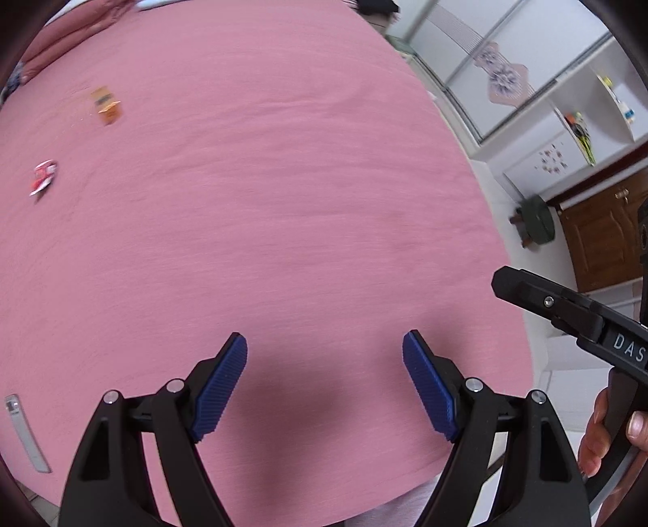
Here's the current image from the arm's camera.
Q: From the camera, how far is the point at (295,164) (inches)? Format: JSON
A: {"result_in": 13.1}
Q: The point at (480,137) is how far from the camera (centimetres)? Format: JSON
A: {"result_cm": 120.7}
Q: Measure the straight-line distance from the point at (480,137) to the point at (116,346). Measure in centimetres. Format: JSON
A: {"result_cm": 186.4}
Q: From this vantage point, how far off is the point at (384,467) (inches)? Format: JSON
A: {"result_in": 10.2}
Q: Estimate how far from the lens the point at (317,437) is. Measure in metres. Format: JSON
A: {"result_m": 0.255}
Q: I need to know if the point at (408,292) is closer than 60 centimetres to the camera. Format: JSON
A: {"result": true}
